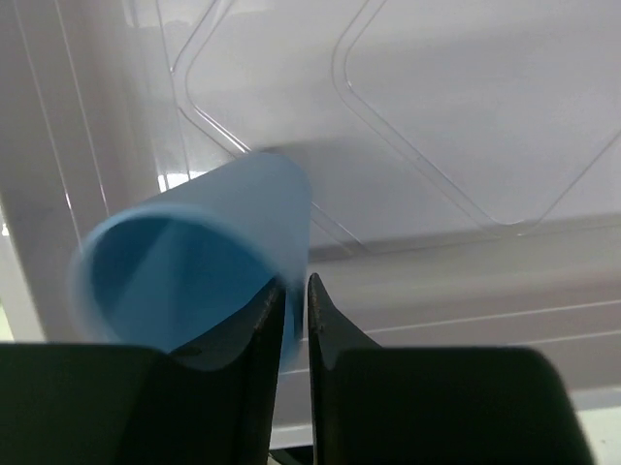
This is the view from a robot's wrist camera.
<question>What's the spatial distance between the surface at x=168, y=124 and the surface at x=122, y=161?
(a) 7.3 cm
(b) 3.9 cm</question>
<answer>b</answer>
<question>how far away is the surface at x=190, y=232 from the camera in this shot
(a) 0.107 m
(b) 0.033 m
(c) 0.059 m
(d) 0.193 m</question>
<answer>d</answer>
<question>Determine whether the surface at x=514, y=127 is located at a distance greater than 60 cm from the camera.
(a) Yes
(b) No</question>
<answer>b</answer>
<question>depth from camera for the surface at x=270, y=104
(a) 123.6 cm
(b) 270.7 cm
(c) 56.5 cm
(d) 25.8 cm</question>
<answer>d</answer>
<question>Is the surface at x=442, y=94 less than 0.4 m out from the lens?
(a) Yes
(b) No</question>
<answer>a</answer>
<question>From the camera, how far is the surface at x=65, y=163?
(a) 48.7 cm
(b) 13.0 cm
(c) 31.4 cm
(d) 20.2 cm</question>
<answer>d</answer>
